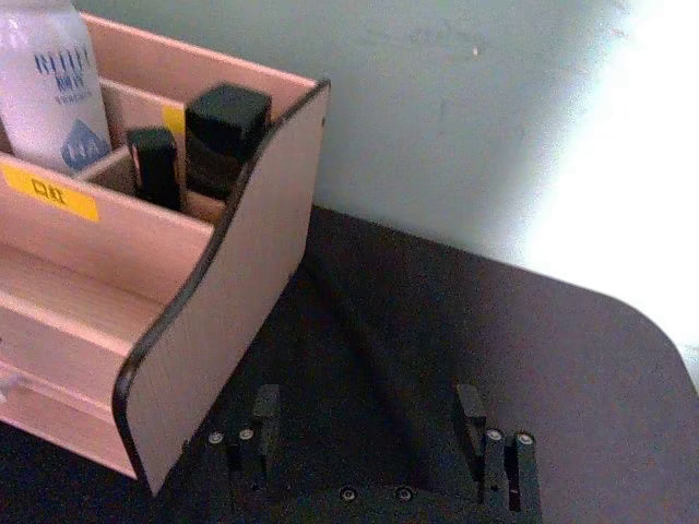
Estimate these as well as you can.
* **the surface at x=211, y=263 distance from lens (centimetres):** 17
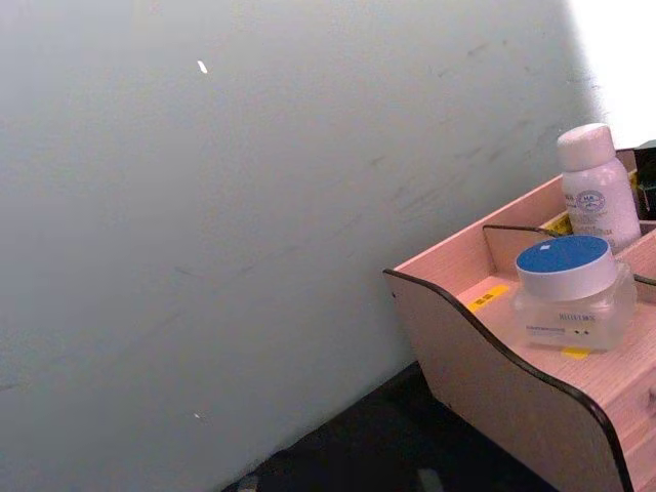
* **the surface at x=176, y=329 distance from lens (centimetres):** 42
